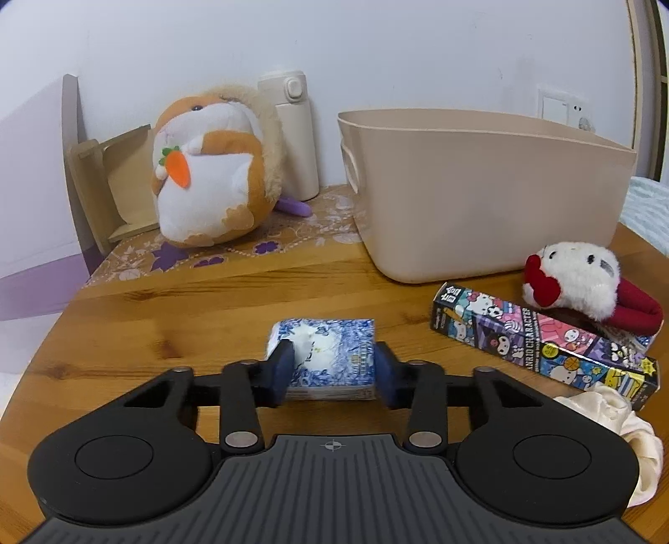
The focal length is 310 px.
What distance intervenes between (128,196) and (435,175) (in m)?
0.44

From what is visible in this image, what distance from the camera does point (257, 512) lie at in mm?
40

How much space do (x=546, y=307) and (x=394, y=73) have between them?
388mm

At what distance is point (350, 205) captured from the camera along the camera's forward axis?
39.2 cm

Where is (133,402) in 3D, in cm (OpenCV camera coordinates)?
(-5.8, 3.7, 7.1)

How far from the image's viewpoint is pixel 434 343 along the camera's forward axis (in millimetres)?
186

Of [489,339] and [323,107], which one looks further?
[323,107]

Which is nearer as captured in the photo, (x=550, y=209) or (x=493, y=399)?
(x=493, y=399)

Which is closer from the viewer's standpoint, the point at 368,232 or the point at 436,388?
the point at 436,388

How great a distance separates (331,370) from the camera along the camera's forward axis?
0.14 m

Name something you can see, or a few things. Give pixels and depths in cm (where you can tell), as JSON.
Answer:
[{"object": "bin", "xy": [481, 193], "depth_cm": 18.2}, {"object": "Sanrio box", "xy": [544, 343], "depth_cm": 14.1}, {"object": "white-and-red plush", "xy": [581, 280], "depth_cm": 15.0}, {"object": "bottle", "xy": [293, 134], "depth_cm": 36.6}, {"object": "hamster plush", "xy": [209, 168], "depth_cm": 26.2}, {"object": "cream scrunchie", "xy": [627, 435]}]

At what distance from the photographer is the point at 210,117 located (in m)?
0.27

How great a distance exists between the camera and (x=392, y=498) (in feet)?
0.14

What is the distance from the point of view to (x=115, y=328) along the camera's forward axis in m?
0.22

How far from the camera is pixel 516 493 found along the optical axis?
0.127 ft

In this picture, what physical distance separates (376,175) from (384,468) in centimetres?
17.2

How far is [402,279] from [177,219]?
21.8 centimetres

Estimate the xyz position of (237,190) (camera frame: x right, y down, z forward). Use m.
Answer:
(-0.089, -0.077, 0.272)
